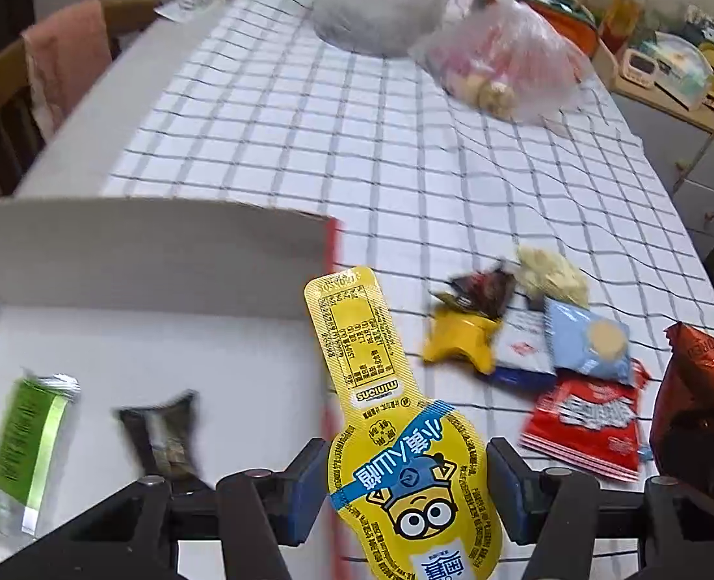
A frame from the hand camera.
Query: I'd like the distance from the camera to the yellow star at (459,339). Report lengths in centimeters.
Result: Close to 34.9 centimeters.
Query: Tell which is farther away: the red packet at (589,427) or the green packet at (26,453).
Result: It's the red packet.
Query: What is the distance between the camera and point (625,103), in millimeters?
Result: It's 762 millimeters away.
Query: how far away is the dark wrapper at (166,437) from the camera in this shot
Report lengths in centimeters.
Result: I'd estimate 26.0 centimeters.
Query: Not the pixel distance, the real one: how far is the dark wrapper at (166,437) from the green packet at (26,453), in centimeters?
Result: Straight line: 10.3 centimeters.
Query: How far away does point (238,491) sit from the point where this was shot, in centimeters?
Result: Somewhere near 9.2 centimeters.
